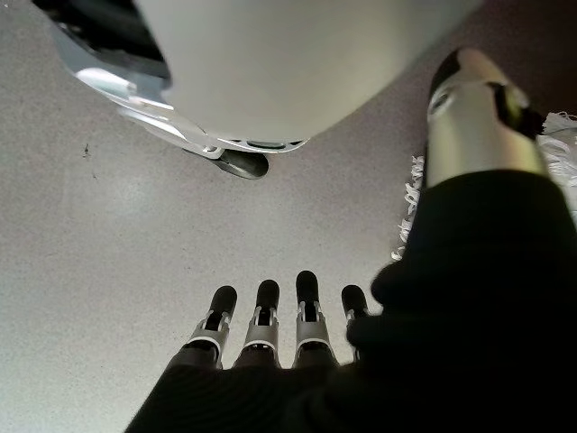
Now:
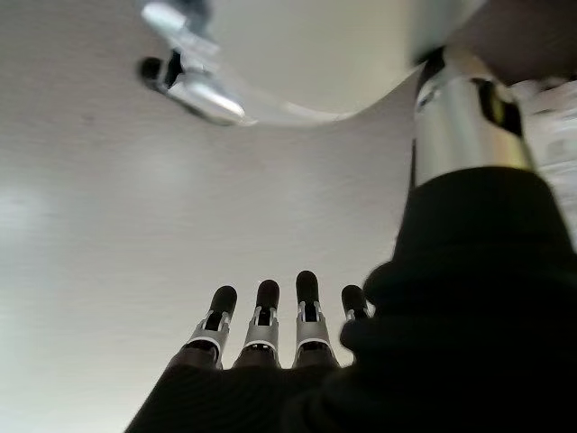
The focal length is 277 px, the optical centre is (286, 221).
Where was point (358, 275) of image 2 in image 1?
[354, 282]
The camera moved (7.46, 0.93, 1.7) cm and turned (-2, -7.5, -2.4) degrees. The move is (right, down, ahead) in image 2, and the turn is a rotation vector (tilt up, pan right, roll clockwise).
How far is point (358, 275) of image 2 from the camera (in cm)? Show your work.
In image 1: (354, 282)
Lens distortion: small
Without the rotation = (354, 282) rotated by (2, 7.5, 2.4) degrees = (391, 278)
Disparity in x = 391 - 358 = 33 px
Pixels from centre = 391 - 286 = 105 px
Depth = (focal length * move right - pixels from centre * move ahead) / disparity = (277 * 7.46 - 105 * 1.7) / 33 = (2066.42 - 178.5) / 33 = 1887.92 / 33 = 57.2 cm
